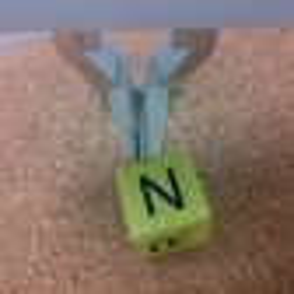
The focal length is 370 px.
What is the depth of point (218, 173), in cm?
20.9
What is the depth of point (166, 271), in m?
0.18
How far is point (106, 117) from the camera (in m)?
0.25
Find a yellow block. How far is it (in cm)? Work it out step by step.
Position in the image: (166, 211)
Endpoints: (129, 213), (200, 195)
Span in the image = sqrt((200 - 129)^2 + (213 - 195)^2) = 73 px
Real span: about 3.1 cm
Depth = focal length * real span / span in the image = 370 * 3.1 / 73 = 15.7 cm
